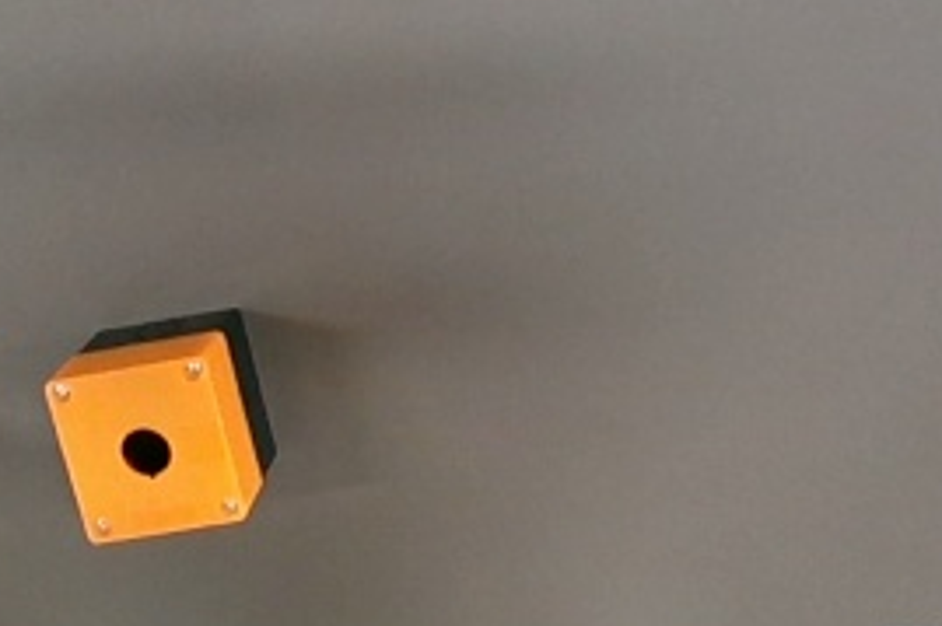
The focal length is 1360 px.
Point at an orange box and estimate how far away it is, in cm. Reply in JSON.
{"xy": [159, 403], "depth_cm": 57.4}
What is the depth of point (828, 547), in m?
0.652
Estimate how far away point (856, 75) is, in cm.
60.0
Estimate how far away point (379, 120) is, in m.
0.608
